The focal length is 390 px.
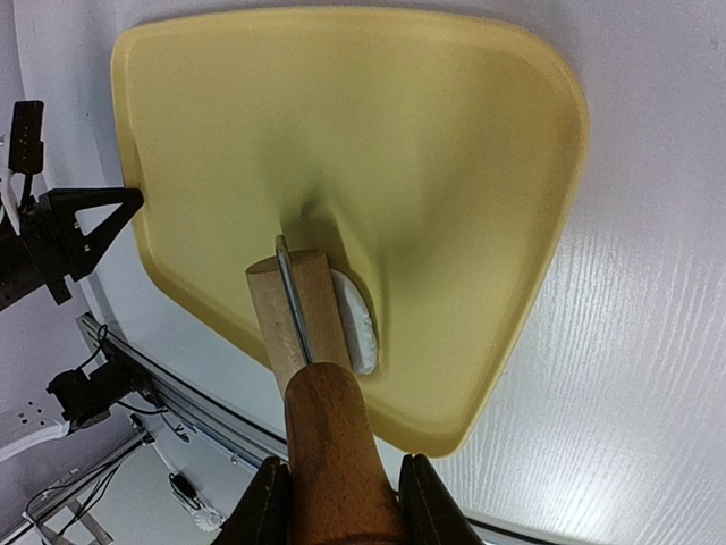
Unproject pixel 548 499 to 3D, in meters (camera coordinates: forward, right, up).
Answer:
(0.188, 0.116, -0.135)

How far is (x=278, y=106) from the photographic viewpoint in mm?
168

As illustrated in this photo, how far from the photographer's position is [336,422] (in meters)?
0.096

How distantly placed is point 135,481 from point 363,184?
3.179 feet

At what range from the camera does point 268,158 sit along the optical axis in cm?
18.7

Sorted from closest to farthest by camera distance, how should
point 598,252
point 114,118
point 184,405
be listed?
1. point 598,252
2. point 114,118
3. point 184,405

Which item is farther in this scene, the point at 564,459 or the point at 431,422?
the point at 431,422

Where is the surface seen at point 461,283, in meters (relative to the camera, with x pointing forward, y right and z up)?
(0.160, 0.044, -0.004)

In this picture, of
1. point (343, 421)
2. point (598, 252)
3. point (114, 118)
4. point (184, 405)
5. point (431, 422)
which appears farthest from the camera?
point (184, 405)

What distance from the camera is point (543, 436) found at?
17.1 centimetres

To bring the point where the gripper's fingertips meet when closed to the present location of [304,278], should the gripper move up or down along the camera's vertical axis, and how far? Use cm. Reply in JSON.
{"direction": "up", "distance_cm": 4.9}

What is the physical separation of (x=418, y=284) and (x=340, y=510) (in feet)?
0.385

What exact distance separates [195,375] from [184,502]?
711 mm

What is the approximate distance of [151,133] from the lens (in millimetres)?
236

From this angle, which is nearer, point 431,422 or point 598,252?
point 598,252

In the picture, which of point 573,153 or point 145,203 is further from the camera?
point 145,203

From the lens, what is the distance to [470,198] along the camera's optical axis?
140 millimetres

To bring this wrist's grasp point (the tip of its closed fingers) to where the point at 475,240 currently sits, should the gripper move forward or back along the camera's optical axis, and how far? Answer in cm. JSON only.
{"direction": "forward", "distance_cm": 5.3}

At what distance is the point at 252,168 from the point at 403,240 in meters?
0.090

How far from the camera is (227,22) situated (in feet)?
0.522

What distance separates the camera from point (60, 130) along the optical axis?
34.7cm

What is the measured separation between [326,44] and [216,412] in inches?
15.22

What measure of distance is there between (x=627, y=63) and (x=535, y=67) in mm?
31

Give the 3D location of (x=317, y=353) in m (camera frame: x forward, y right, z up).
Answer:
(0.170, -0.017, -0.036)

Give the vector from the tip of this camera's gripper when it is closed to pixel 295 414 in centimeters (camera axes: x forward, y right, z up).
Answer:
(1.1, -1.9, 1.1)

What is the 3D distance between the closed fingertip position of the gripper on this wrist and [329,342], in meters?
0.085

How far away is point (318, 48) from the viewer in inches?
5.63
